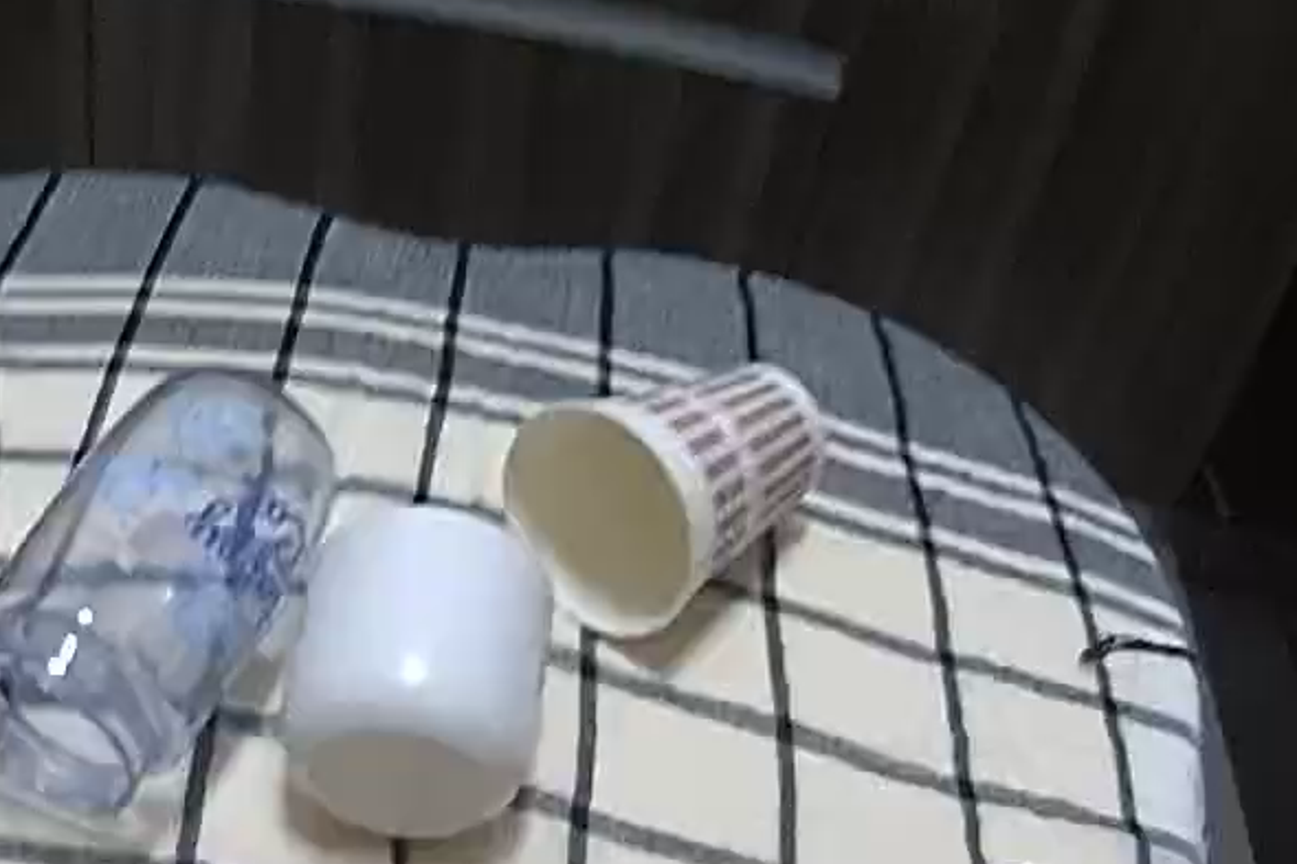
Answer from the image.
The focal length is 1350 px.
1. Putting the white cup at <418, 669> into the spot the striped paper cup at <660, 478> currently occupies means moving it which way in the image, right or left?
right
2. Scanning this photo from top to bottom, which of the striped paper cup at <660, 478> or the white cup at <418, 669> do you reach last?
the white cup
